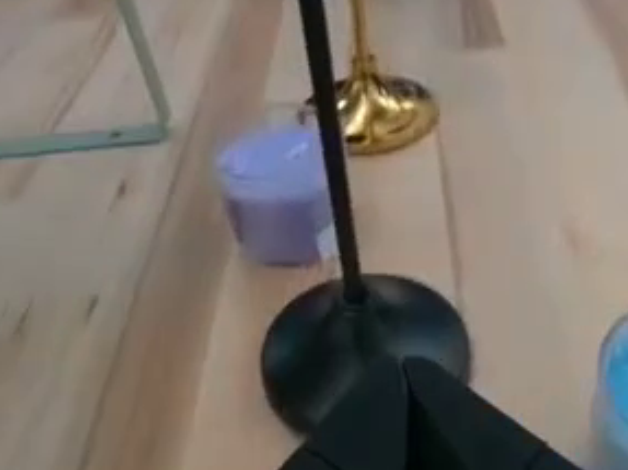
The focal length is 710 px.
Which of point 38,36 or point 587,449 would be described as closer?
point 587,449

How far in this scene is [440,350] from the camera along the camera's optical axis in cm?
22.7

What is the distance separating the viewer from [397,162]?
335 mm

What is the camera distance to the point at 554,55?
0.394 meters

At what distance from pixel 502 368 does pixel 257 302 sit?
0.097 m

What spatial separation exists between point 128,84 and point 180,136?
8.0 cm

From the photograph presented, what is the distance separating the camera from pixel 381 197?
0.316 m

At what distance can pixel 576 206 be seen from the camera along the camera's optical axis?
0.292 meters

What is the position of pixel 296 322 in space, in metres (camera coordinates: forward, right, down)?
(0.244, -0.006, 0.030)

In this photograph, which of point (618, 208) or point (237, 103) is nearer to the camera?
point (618, 208)

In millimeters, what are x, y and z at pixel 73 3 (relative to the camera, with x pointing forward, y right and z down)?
(572, -189, -182)

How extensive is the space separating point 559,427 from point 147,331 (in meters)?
0.153

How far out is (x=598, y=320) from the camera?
243 millimetres

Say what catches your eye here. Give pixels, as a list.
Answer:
- black holder [364,344]

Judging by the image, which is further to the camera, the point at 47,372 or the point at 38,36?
the point at 38,36

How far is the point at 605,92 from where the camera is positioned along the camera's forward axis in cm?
35.6

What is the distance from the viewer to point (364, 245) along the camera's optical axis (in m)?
0.294

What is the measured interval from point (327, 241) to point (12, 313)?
133 mm
